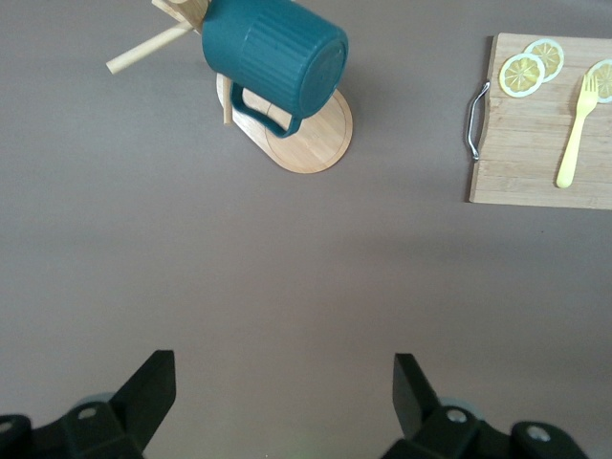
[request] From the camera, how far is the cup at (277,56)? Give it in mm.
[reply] 279 mm
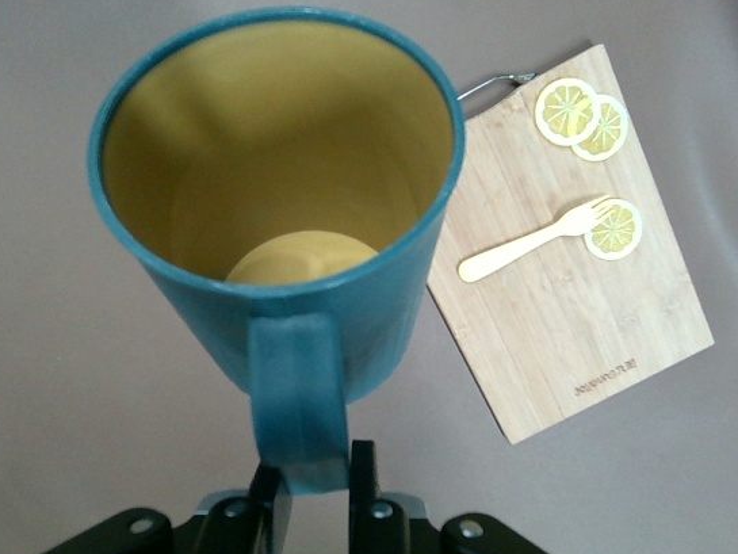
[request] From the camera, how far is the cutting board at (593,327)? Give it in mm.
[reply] 542 mm
